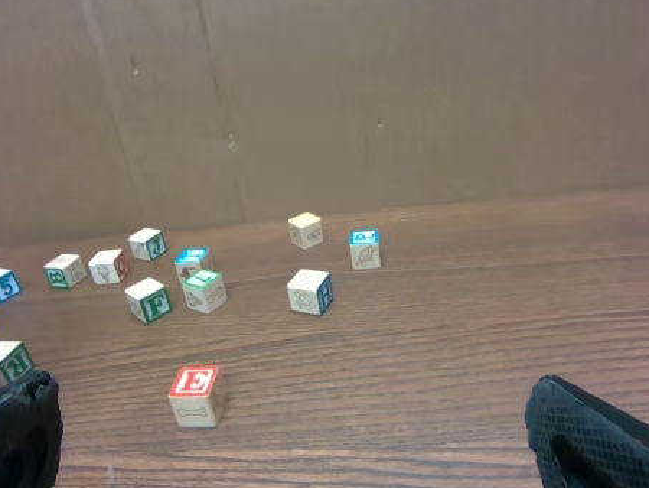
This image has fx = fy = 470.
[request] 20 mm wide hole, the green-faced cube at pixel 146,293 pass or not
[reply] No
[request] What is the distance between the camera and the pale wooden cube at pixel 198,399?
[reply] 323 mm
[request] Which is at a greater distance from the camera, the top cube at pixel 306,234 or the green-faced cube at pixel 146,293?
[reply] The top cube
